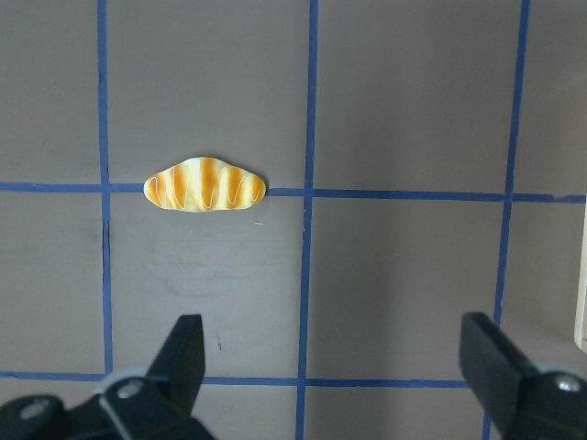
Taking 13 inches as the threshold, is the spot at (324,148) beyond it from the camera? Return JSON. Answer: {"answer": true}
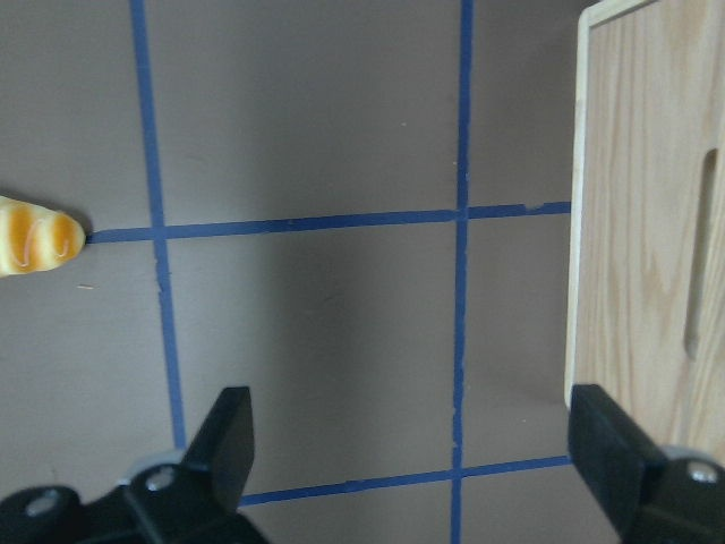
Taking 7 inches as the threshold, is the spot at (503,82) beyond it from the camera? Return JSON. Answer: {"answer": true}
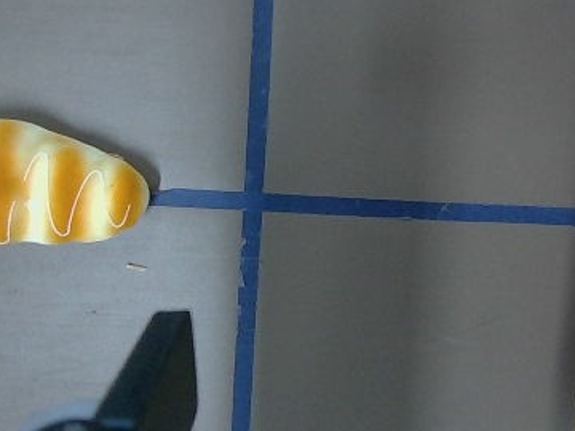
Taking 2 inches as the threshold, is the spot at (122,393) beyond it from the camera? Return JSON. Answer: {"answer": true}
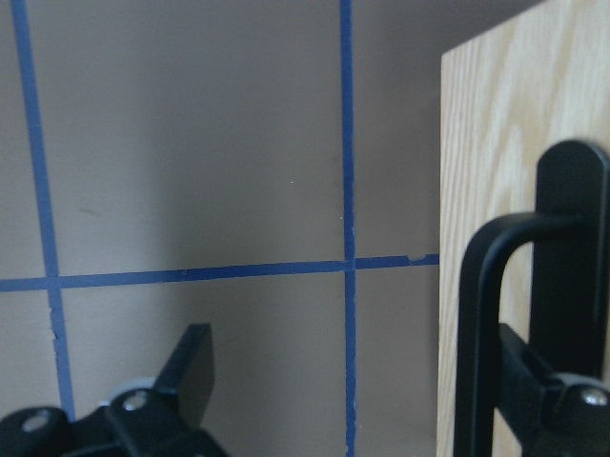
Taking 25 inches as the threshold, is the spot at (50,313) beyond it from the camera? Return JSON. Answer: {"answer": false}
